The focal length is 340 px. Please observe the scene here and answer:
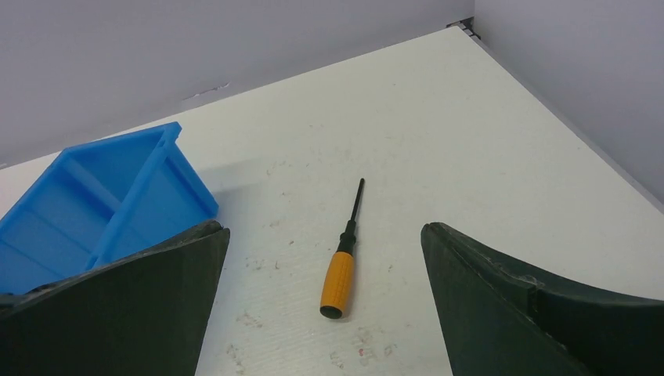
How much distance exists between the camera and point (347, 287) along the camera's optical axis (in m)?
0.281

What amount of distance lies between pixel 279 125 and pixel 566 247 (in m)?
0.379

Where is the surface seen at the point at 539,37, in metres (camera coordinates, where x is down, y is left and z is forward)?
(-0.183, -0.255, 0.408)

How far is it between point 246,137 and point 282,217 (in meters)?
0.184

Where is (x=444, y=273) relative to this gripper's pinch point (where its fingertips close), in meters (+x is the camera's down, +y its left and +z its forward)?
(0.013, -0.045, -0.026)

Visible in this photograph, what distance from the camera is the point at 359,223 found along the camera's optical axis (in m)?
0.341

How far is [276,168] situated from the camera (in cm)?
43.8

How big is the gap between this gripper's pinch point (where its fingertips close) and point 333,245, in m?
0.186

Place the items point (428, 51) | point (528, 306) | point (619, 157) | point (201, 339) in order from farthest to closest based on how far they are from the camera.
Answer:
1. point (428, 51)
2. point (619, 157)
3. point (201, 339)
4. point (528, 306)

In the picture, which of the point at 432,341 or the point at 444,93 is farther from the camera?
the point at 444,93

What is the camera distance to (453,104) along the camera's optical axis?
0.427m

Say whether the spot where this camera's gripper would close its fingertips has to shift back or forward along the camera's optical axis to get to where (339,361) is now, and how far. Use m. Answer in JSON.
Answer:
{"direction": "forward", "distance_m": 0.106}

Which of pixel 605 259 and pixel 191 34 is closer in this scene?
pixel 605 259

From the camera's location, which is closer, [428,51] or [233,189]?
[233,189]

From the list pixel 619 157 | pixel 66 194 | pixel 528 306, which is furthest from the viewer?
pixel 66 194

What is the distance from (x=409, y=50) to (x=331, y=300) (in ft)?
1.442

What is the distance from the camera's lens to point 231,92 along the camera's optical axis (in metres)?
0.638

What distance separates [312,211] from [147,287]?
283 millimetres

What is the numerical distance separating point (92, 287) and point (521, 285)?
0.096 meters

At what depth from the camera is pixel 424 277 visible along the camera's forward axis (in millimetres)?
283

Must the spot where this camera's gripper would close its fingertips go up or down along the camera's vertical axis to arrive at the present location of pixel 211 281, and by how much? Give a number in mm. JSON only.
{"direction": "down", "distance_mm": 18}

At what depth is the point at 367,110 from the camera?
47.1 cm

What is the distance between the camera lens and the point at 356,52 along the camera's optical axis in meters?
0.612

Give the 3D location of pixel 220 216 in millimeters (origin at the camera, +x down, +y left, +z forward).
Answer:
(34, 129, 402)

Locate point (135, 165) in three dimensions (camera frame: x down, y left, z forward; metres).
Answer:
(-0.025, 0.222, 0.386)

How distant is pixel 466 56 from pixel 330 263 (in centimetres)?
37.9

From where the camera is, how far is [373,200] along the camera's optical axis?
0.356 m
